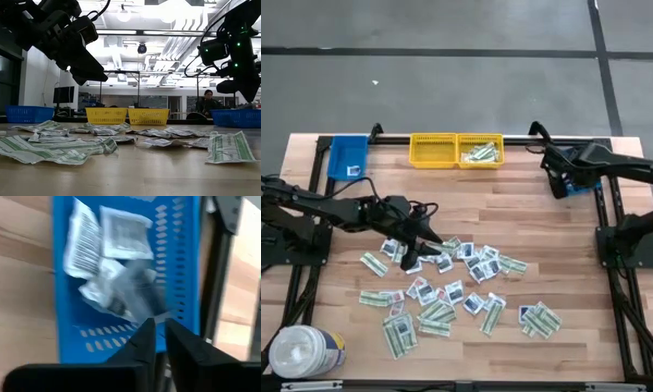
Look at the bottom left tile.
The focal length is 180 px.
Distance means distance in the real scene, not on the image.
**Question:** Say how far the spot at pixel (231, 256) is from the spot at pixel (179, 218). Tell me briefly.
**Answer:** ~138 mm

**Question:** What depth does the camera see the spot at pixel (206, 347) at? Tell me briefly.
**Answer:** Approximately 66 mm.

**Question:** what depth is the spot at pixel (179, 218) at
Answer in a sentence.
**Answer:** It's 166 mm away.

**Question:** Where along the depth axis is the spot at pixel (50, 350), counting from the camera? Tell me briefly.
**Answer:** About 163 mm.

